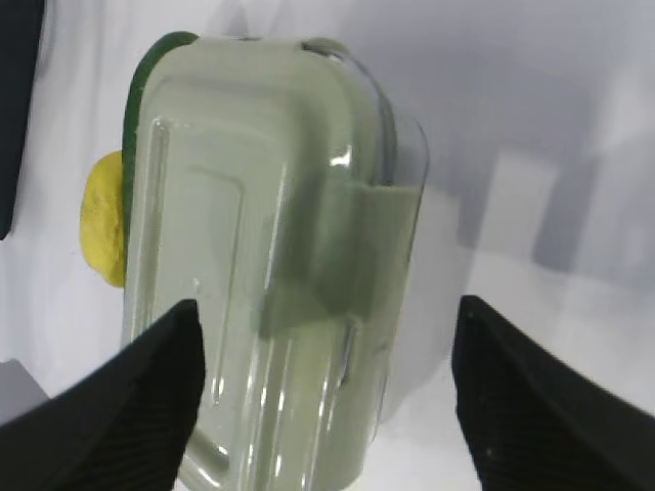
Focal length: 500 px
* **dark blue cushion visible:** nope
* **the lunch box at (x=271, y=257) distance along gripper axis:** 0.015 metres
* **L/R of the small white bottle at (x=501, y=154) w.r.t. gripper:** no small white bottle in this image
